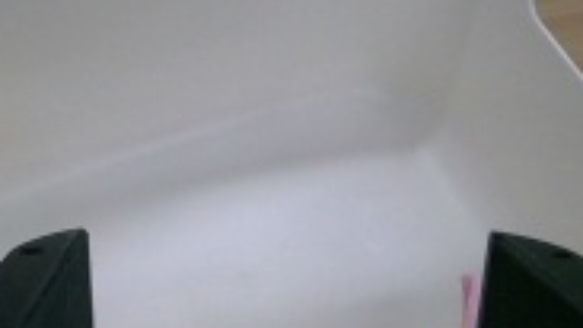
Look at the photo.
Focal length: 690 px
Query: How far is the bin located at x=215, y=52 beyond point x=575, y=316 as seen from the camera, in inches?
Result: 7.9 in
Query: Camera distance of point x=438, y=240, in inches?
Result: 12.6 in
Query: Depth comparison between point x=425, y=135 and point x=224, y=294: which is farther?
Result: Point x=425, y=135
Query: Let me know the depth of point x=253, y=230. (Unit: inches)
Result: 11.7 in
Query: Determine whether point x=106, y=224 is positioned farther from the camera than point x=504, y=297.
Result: Yes
